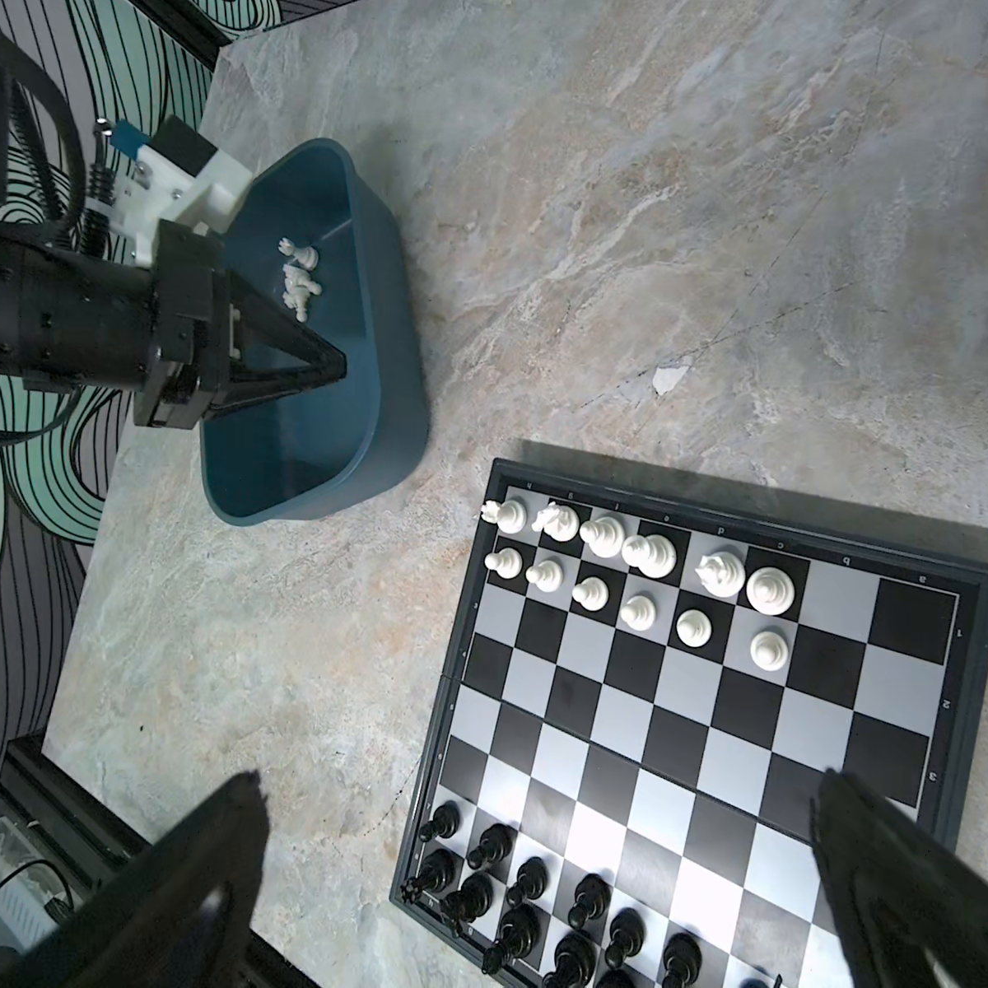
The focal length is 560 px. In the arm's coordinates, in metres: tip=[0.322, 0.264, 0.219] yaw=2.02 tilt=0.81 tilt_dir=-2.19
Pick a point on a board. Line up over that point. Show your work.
Board: pixel (650, 756)
Where the gripper would land: (717, 685)
Offset right in the image ≈ -0.033 m
Offset up in the image ≈ -0.032 m
Image right, in the arm's axes = (cos(yaw), sin(yaw)) = (cos(2.02), sin(2.02)) = (-0.434, 0.901)
Image up, in the arm's axes = (-sin(yaw), cos(yaw)) = (-0.901, -0.434)
Move = offset right × image right + offset up × image up = -0.033 × (-0.434, 0.901) + (-0.032) × (-0.901, -0.434) = (0.043, -0.016) m
Target = tip + move = (0.322, 0.264) + (0.043, -0.016) = (0.365, 0.248) m
Distance to move = √(0.043² + (-0.016)²) = 0.046 m
Already lined up (within 0.02 m)? 0.046 ≥ 0.02, so no
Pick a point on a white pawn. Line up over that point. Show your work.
White pawn: pixel (640, 608)
Where the gripper would land: (717, 685)
Offset right in the image ≈ -0.033 m
Offset up in the image ≈ 0.034 m
Image right, in the arm's axes = (cos(yaw), sin(yaw)) = (cos(2.02), sin(2.02)) = (-0.434, 0.901)
Image up, in the arm's axes = (-sin(yaw), cos(yaw)) = (-0.901, -0.434)
Move = offset right × image right + offset up × image up = -0.033 × (-0.434, 0.901) + 0.034 × (-0.901, -0.434) = (-0.016, -0.044) m
Target = tip + move = (0.322, 0.264) + (-0.016, -0.044) = (0.306, 0.220) m
Distance to move = √((-0.016)² + (-0.044)²) = 0.047 m
Already lined up (within 0.02 m)? 0.047 ≥ 0.02, so no
